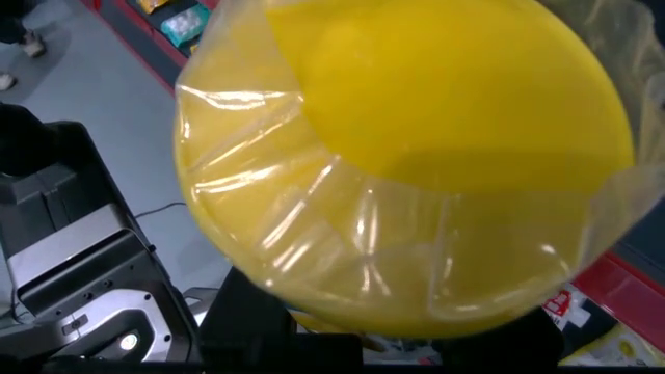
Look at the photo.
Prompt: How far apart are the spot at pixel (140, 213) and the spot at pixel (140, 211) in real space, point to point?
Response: It comes to 0.01 metres.

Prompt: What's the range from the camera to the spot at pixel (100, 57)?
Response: Close to 1.80 metres.

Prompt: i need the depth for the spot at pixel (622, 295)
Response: About 0.23 metres.

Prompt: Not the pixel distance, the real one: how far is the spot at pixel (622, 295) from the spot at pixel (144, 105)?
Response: It's about 1.81 metres.

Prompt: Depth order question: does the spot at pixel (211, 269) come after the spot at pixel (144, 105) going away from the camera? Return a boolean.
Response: False

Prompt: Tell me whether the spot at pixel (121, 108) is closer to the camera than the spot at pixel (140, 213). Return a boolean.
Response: False

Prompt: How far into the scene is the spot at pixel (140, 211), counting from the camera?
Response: 1.38 metres, roughly.

